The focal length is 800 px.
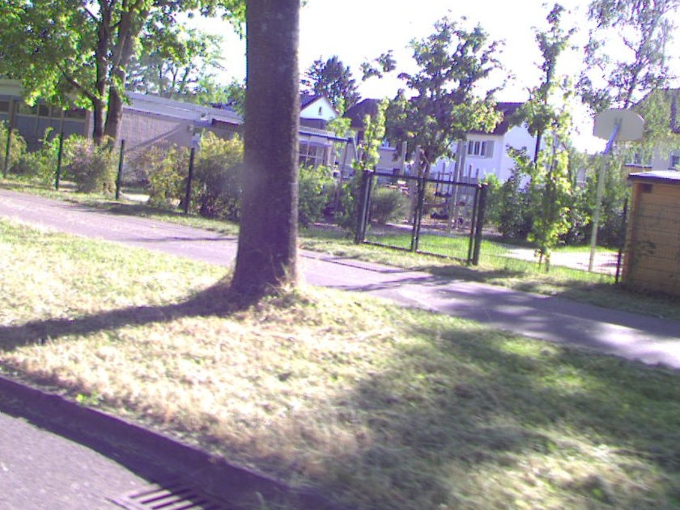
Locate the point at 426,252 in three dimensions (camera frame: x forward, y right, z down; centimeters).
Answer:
(1631, 176, -7)

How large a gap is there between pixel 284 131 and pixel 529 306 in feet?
15.8

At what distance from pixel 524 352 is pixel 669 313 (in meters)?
5.00

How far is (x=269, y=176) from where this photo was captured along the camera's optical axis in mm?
7221

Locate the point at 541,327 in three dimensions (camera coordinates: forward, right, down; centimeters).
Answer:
(910, 226, 77)

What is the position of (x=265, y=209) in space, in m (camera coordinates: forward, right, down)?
(7.24, -0.68, -0.40)

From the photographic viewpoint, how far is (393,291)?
10421mm

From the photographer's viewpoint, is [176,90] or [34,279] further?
[176,90]

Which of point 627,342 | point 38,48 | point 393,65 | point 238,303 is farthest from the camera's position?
point 393,65

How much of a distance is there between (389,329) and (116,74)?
58.3 ft

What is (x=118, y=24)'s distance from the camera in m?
23.2

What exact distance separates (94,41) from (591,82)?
841 inches

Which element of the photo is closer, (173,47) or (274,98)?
(274,98)

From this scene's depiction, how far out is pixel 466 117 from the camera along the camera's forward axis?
41859 millimetres

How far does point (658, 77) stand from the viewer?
34525 millimetres

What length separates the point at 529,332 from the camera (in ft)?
28.4

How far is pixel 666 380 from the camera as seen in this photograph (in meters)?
6.59

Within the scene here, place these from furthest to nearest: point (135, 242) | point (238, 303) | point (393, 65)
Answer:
point (393, 65), point (135, 242), point (238, 303)

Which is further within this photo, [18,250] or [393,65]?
[393,65]

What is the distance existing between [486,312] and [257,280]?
3407 mm

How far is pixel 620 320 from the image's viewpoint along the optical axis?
10.4 meters

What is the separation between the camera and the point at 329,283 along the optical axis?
10.6 m

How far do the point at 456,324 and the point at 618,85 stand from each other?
30638mm
